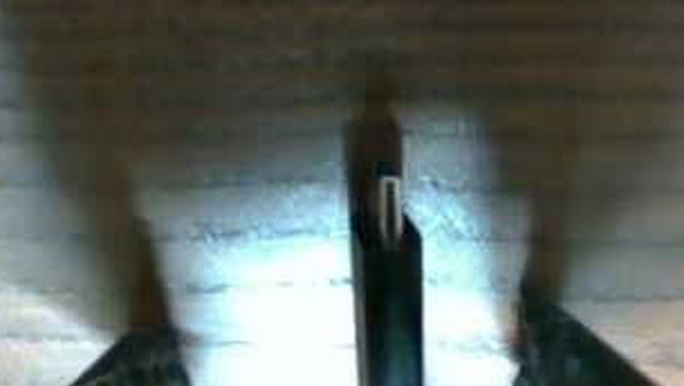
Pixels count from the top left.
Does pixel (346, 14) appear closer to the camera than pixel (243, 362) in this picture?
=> Yes
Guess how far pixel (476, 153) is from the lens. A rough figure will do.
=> 8 cm
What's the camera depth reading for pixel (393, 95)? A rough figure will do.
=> 8 cm
